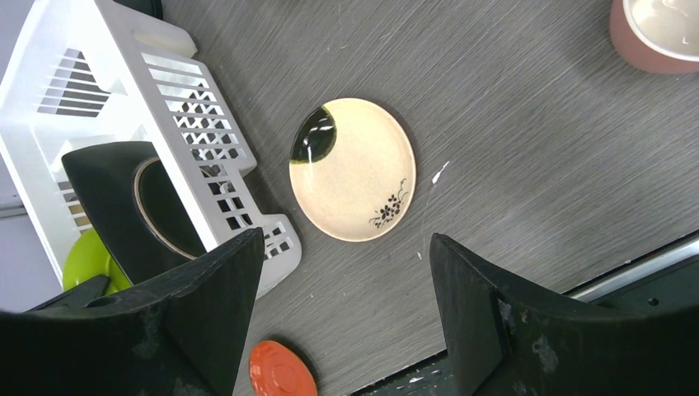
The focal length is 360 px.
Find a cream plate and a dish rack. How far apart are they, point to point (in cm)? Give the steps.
Cream plate: pixel (353, 158), depth ≈ 38.7 cm
Dish rack: pixel (105, 82), depth ≈ 42.0 cm
Gap in the image plane ≈ 30.9 cm
Depth gap = 42.0 - 38.7 = 3.3 cm
Distance = sqrt(gap in the image plane^2 + depth gap^2) = sqrt(30.9^2 + 3.3^2) = 31.1 cm
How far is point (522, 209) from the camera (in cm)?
31.9
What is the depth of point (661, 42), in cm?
25.2
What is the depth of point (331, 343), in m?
0.452
